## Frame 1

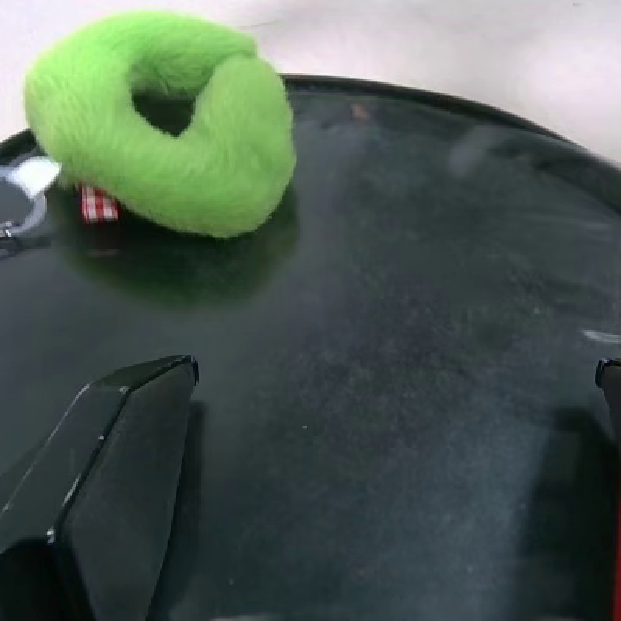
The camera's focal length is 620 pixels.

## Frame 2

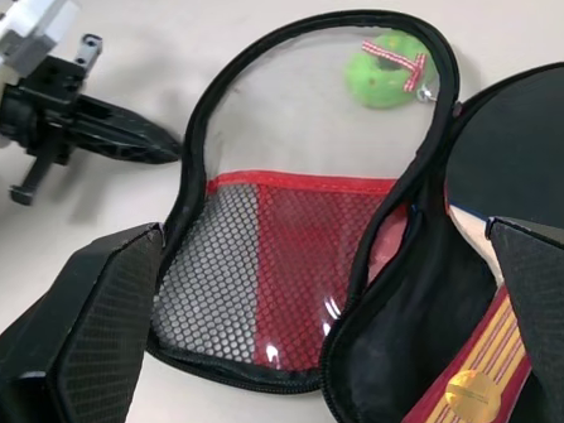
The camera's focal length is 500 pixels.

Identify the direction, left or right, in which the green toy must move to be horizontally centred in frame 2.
Left
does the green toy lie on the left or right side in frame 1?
Left
